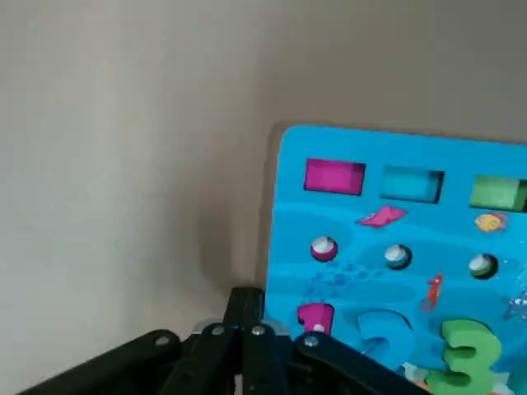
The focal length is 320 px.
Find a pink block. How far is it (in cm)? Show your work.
Position in the image: (326, 176)
Endpoints: (305, 173), (363, 179)
Span in the image = √((363 - 305)² + (179 - 173)²) = 58 px
Real span ≈ 2.5 cm
Distance = focal length × real span / span in the image = 320 × 2.5 / 58 = 13.8 cm
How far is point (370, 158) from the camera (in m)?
0.13
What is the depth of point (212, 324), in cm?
11.1
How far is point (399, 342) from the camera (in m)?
0.15
